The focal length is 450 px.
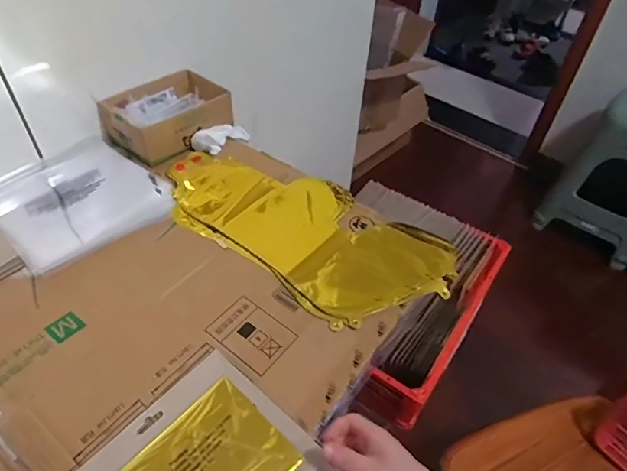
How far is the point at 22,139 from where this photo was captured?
68.2cm

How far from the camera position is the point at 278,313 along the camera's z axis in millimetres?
540

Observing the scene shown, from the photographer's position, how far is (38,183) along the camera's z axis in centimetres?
71.5

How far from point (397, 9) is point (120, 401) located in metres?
1.447

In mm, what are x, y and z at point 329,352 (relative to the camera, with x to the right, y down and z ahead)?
(19, 135, 513)

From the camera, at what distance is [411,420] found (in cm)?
83.7

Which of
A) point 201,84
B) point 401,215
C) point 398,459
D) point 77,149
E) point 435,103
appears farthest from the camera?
point 435,103

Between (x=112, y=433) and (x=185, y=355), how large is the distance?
0.101 meters

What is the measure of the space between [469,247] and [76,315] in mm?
801

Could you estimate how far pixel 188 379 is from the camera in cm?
47.9

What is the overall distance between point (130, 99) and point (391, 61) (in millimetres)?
1193

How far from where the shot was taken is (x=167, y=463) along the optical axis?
0.413 metres

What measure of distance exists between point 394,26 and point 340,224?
3.776 ft

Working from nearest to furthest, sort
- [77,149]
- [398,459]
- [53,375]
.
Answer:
[398,459] < [53,375] < [77,149]

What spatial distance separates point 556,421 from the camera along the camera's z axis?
0.841 meters

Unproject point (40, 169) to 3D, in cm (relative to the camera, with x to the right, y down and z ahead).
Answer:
(-43.6, -10.6, 71.4)

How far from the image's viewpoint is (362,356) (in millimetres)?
513

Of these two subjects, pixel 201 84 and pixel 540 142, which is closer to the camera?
pixel 201 84

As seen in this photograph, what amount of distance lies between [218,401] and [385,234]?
0.317 metres

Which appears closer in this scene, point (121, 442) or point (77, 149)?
point (121, 442)

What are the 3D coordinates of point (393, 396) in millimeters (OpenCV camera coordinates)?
(151, 305, 848)

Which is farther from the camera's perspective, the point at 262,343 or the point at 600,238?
the point at 600,238

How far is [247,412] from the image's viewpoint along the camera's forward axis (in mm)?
452
